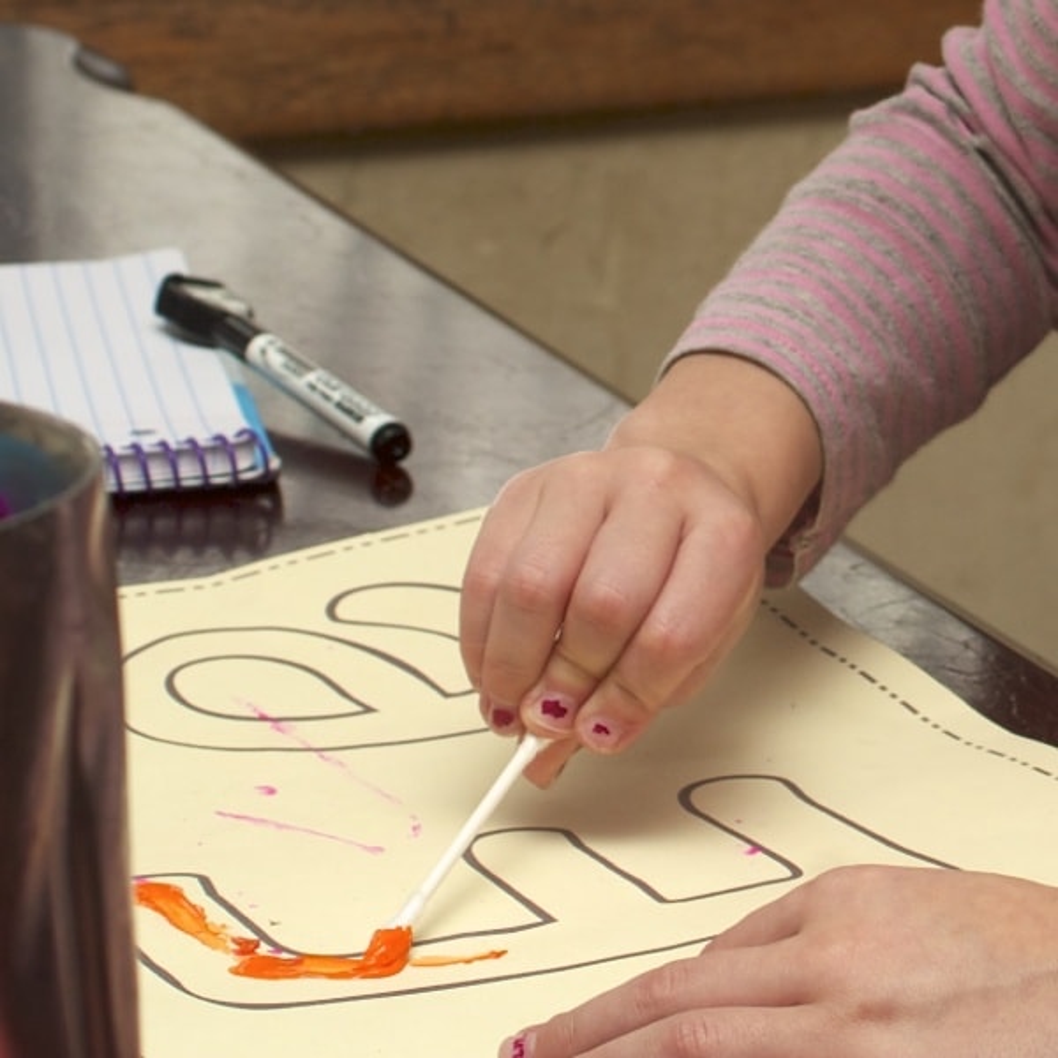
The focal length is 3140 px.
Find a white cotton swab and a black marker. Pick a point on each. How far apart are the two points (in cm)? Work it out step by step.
White cotton swab: pixel (469, 829), depth ~ 72.7 cm
Black marker: pixel (279, 364), depth ~ 95.5 cm
Offset across the image ~ 13.5 cm
Depth offset = 95.5 - 72.7 = 22.8 cm
Straight-line distance = sqrt(offset across the image**2 + depth offset**2) = sqrt(13.5**2 + 22.8**2) = 26.5 cm
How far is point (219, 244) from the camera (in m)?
1.110
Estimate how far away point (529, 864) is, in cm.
72.5
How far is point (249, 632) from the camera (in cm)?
82.9
